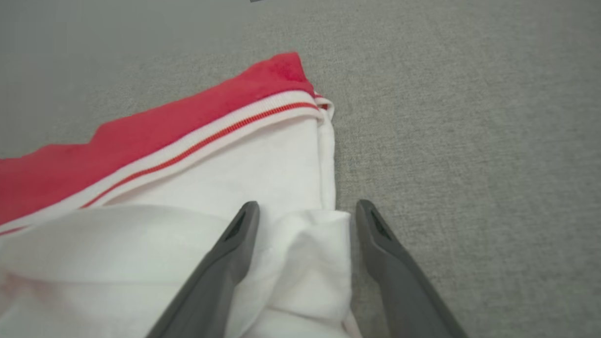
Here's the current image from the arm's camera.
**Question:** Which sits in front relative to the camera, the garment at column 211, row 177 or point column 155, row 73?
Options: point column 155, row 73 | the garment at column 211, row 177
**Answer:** the garment at column 211, row 177

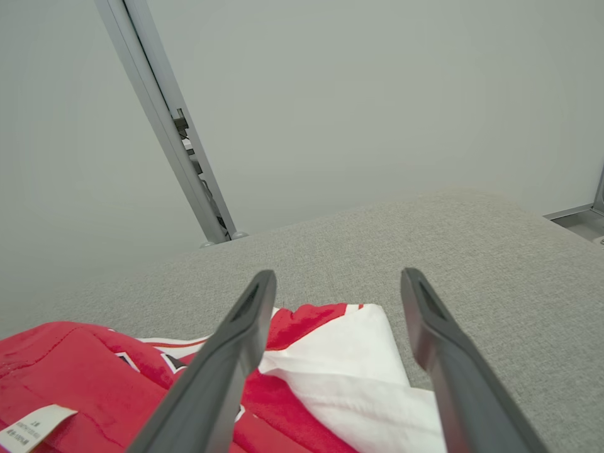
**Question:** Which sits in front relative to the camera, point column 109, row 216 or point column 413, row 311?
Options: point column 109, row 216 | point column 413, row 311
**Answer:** point column 413, row 311

